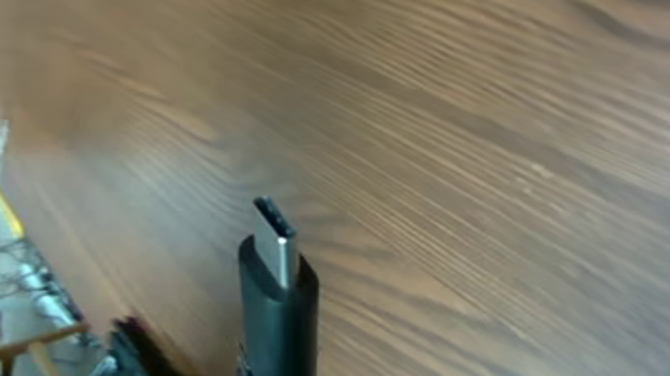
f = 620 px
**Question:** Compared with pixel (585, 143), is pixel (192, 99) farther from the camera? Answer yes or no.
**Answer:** Yes

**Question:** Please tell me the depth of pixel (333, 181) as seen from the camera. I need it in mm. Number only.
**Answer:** 391

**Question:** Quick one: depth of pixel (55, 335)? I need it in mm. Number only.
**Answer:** 2501

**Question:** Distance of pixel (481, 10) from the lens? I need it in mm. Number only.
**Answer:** 323

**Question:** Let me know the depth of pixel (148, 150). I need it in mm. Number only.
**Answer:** 540

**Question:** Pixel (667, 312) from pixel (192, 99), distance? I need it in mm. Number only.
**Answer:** 366

